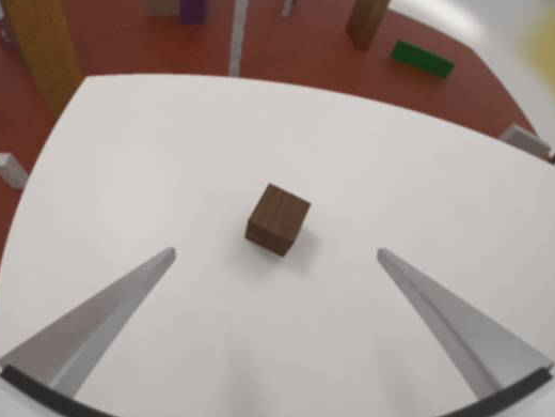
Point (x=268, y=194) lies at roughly 7.3 in from the camera.
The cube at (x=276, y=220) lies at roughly 7.0 in from the camera.
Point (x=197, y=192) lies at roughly 8.4 in from the camera.
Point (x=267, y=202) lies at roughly 7.2 in from the camera.
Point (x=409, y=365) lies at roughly 6.9 in from the camera.
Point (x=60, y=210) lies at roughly 7.0 in from the camera.
